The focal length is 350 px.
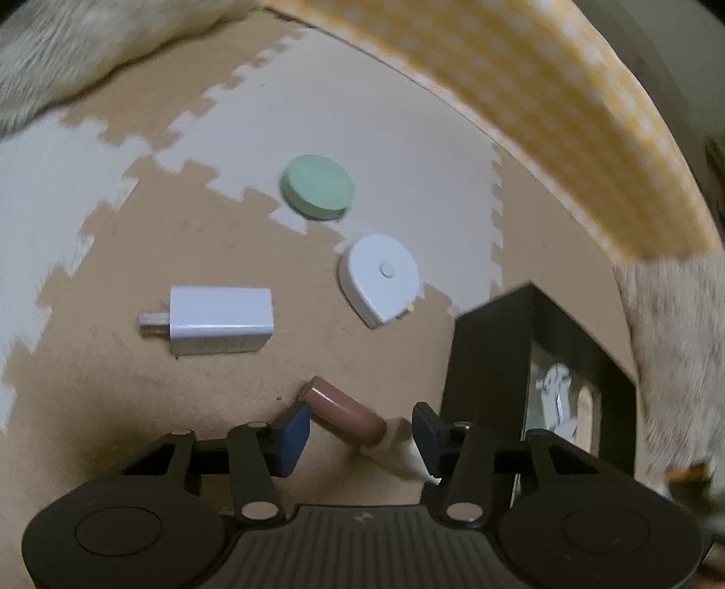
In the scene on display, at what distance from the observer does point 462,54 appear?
327 mm

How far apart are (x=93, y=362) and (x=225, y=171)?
14.2 cm

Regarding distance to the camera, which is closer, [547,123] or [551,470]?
[551,470]

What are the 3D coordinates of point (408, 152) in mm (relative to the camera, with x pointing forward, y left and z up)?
(305, -42, 134)

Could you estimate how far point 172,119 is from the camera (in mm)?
201

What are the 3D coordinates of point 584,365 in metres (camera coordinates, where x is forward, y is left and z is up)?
(0.258, -0.197, -0.058)

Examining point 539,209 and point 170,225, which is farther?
point 539,209

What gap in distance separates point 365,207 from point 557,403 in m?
0.226

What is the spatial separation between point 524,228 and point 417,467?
0.292m

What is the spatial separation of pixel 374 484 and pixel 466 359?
99mm

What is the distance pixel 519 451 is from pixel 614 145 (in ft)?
1.441

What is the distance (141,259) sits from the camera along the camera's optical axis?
16.1 centimetres

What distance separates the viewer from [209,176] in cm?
19.9

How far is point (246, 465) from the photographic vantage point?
2.96 inches

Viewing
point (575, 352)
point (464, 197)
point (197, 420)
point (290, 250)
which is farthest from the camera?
point (464, 197)

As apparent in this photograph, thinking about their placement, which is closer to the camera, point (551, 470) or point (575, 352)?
point (551, 470)

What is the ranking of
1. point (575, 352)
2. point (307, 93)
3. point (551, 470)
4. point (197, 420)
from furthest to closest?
1. point (307, 93)
2. point (575, 352)
3. point (197, 420)
4. point (551, 470)

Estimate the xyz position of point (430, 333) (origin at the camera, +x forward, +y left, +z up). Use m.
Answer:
(0.236, -0.047, -0.027)

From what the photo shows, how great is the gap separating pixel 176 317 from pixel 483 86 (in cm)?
42.0

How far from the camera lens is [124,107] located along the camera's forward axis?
0.603 ft

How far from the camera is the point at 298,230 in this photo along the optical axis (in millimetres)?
216

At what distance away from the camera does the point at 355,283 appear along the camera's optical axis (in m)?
0.202

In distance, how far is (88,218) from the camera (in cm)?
15.1
